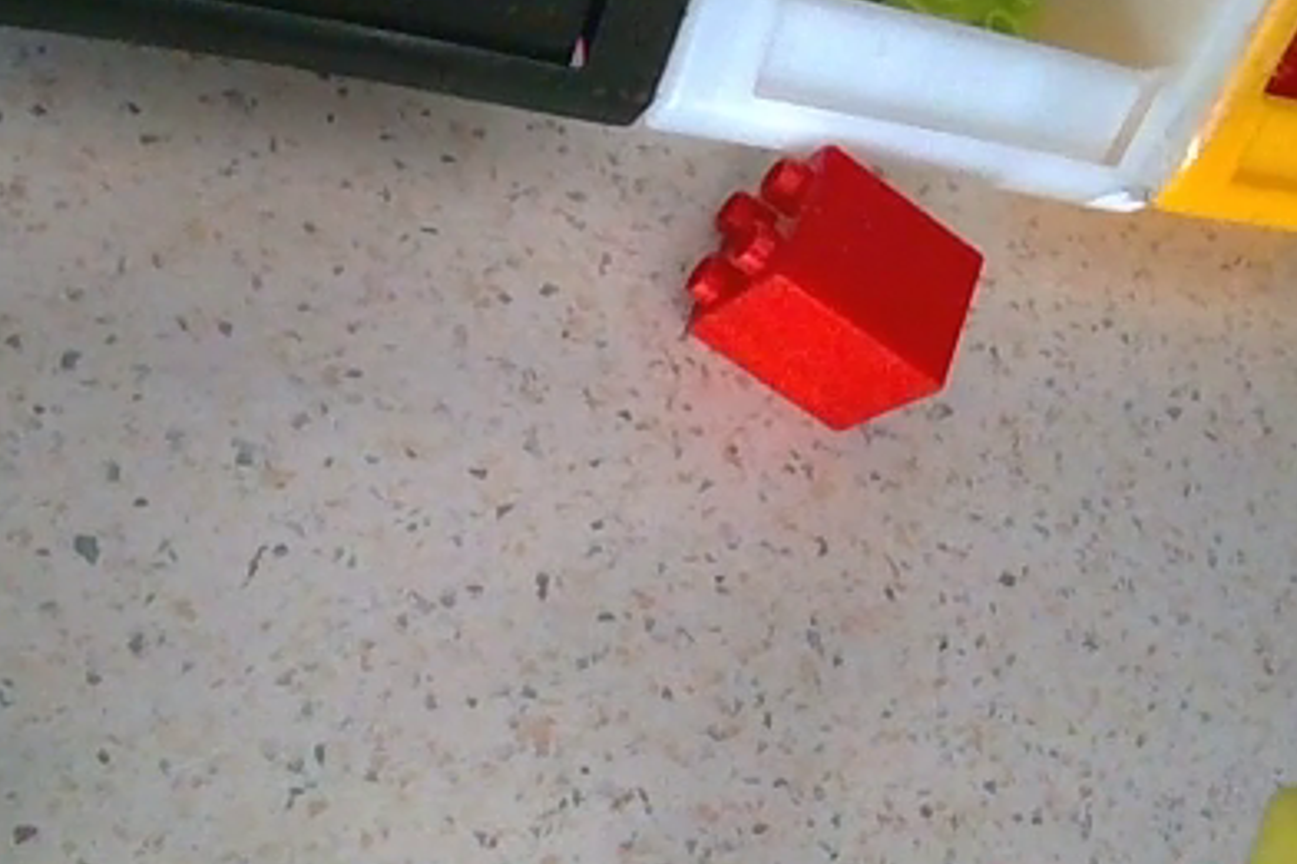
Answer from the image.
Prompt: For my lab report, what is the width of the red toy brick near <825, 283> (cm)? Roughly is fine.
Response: 5

